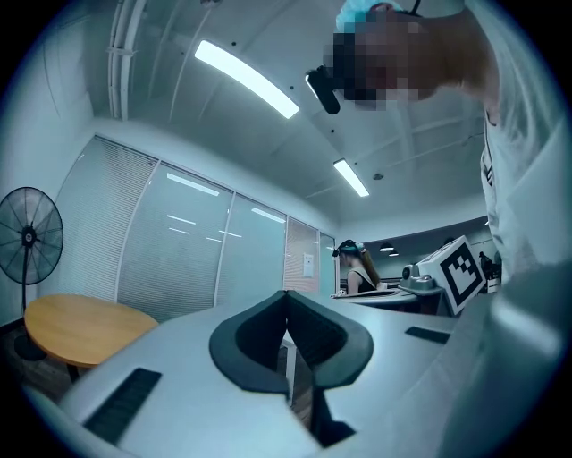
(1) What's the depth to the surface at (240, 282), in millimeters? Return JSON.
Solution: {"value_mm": 1643}
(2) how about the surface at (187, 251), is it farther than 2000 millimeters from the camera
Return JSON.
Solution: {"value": false}
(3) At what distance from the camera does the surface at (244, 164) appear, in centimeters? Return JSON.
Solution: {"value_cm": 204.2}
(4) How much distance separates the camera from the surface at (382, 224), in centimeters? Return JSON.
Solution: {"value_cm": 305.3}
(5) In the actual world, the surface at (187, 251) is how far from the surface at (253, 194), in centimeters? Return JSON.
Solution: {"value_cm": 124.9}
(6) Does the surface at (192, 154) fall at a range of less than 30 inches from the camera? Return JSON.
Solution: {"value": false}
